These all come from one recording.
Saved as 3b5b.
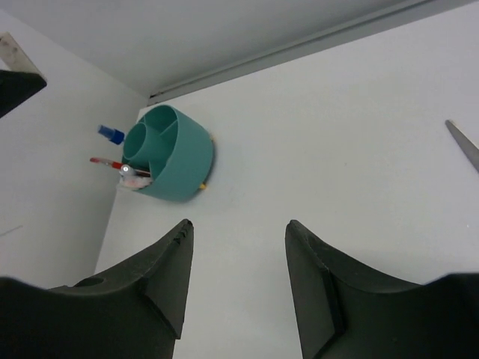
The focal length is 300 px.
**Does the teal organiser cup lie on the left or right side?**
left

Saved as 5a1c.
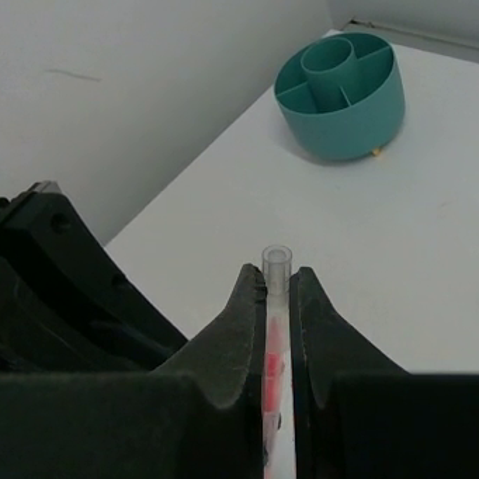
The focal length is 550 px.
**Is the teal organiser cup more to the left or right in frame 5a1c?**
right

